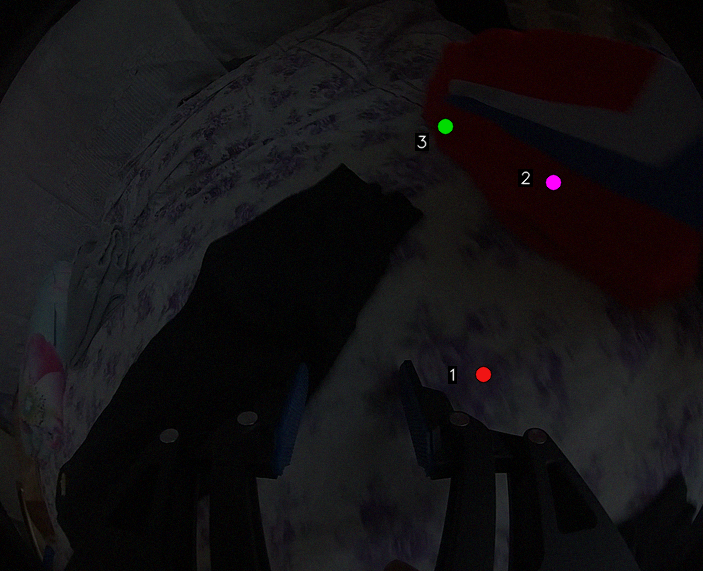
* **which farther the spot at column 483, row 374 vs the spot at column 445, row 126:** the spot at column 445, row 126
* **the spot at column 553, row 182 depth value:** 0.113 meters
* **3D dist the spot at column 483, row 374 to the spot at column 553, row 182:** 0.115 meters
